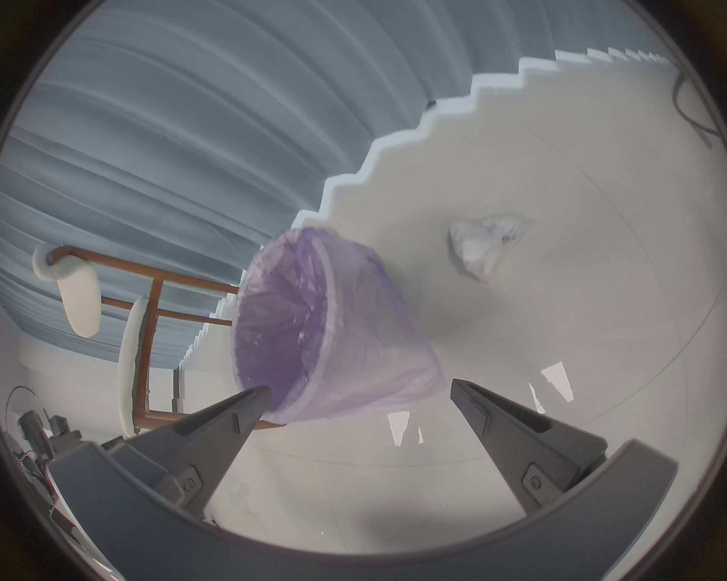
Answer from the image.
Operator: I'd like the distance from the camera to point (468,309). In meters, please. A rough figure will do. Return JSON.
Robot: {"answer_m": 0.31}
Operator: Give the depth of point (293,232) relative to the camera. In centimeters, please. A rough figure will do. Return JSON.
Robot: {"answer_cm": 22}
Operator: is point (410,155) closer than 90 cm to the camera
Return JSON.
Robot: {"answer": true}
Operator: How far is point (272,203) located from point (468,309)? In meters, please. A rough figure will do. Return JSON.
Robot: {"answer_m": 0.67}
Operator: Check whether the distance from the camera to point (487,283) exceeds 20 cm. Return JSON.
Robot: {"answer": true}
